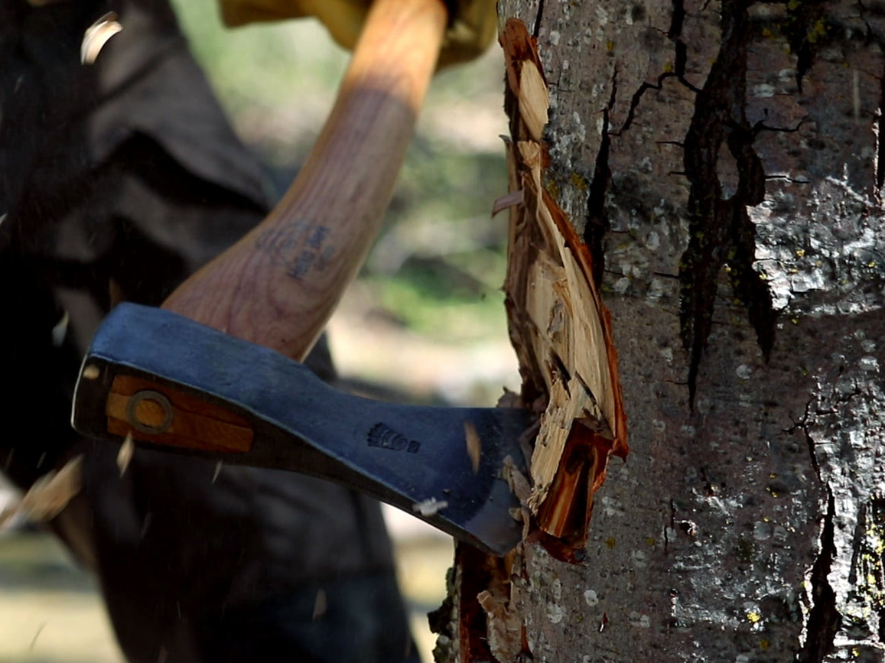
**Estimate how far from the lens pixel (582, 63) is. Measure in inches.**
21.2 inches

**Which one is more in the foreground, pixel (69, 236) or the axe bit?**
the axe bit

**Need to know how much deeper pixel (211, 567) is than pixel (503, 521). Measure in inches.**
11.5 inches

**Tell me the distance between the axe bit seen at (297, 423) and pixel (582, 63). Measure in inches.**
6.8 inches

